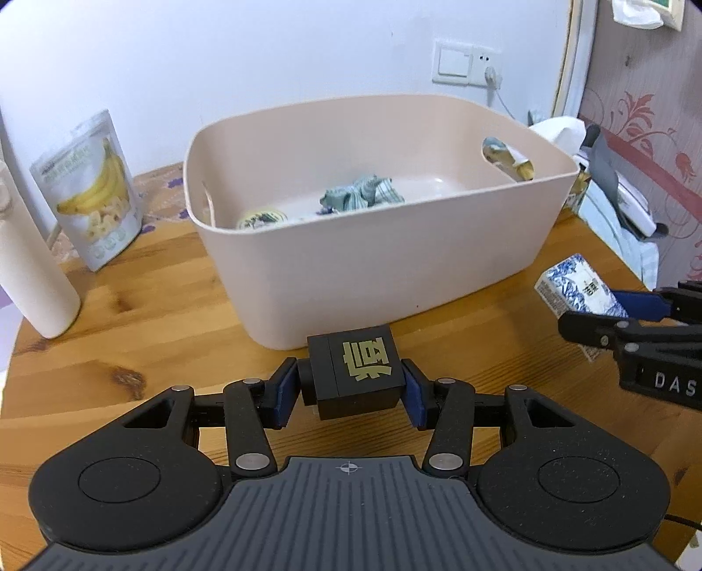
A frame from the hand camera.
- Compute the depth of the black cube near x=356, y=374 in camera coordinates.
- 12.8 centimetres
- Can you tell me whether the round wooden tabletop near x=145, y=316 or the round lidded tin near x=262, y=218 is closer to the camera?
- the round wooden tabletop
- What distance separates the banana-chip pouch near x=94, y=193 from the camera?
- 26.5 centimetres
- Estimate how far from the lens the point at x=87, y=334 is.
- 23.6 centimetres
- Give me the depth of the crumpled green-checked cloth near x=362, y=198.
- 31.4 centimetres
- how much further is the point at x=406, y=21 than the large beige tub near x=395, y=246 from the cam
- 24.9 centimetres
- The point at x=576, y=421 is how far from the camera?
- 6.5 centimetres
